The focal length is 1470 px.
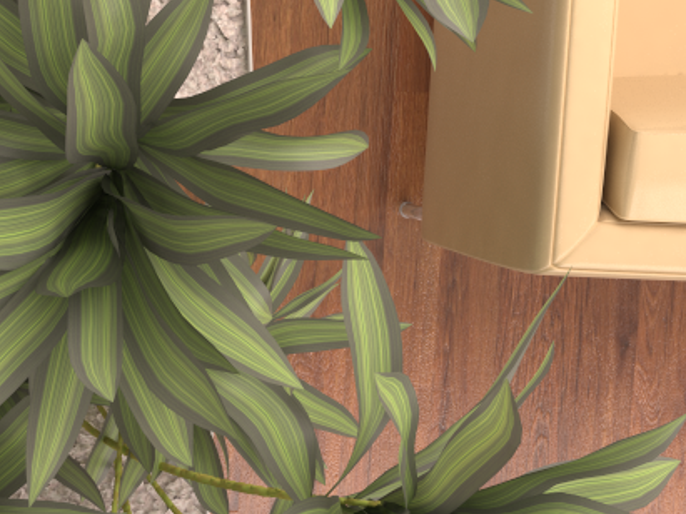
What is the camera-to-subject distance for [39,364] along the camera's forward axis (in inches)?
49.5

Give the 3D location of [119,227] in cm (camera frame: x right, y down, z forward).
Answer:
(-21, -3, 135)

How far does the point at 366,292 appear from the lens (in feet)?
4.87

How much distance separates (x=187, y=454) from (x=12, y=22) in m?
0.49

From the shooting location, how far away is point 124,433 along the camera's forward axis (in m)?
1.54

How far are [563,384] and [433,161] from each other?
1.95 feet

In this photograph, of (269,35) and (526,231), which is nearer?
(526,231)

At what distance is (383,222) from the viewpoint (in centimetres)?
274

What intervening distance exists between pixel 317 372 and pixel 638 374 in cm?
62

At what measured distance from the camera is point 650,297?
9.39 feet

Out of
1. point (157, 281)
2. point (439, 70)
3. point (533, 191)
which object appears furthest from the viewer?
point (439, 70)

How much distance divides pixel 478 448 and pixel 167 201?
382 millimetres

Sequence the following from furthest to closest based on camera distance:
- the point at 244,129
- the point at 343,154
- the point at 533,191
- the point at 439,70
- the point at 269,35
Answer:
1. the point at 269,35
2. the point at 439,70
3. the point at 533,191
4. the point at 343,154
5. the point at 244,129

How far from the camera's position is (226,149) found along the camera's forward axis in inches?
64.9

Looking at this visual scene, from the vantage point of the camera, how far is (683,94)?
2131 mm

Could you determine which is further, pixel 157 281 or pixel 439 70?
pixel 439 70

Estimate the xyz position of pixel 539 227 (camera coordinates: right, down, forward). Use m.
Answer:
(0.26, -0.04, 1.99)

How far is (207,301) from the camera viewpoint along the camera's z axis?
1.38 metres

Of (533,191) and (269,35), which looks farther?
(269,35)

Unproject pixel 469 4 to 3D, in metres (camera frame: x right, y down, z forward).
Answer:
(0.10, -0.21, 1.23)

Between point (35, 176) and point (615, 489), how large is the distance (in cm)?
66

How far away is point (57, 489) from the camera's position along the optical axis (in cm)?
239

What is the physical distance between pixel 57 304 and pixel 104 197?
0.16 meters
